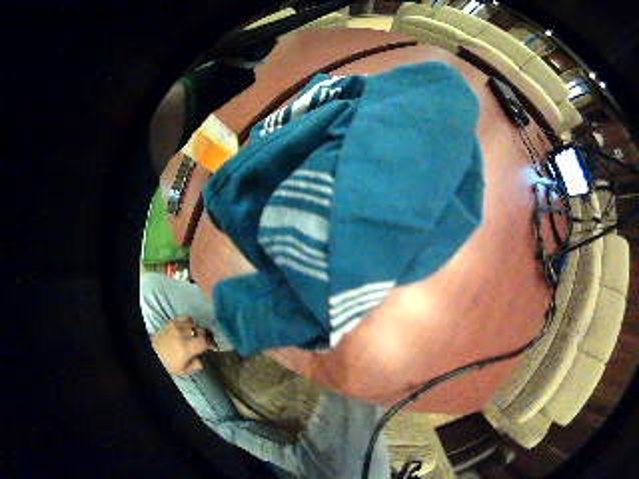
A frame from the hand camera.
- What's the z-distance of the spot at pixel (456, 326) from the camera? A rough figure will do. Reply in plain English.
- In camera coordinates, the spot at pixel (456, 326) has a depth of 17 centimetres.
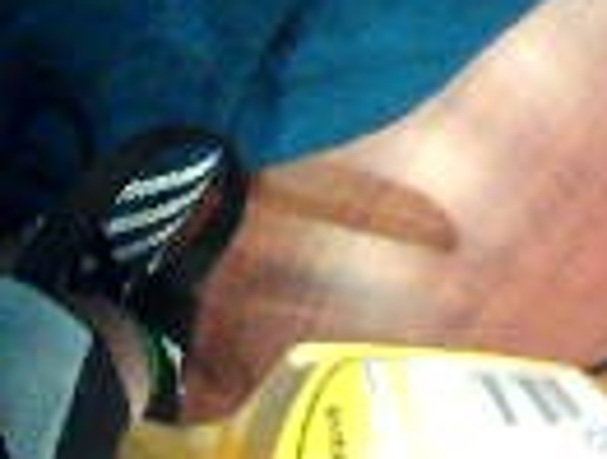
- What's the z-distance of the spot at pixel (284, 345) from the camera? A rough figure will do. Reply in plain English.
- In camera coordinates, the spot at pixel (284, 345) has a depth of 15 centimetres.
